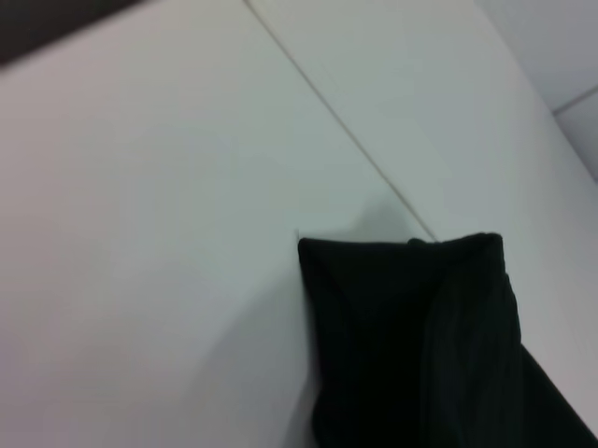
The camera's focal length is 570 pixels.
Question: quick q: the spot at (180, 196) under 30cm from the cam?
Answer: yes

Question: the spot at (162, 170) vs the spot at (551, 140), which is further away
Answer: the spot at (551, 140)

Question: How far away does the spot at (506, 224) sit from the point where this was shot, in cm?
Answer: approx. 49.0cm

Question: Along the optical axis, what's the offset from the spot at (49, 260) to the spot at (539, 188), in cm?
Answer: approx. 44.5cm

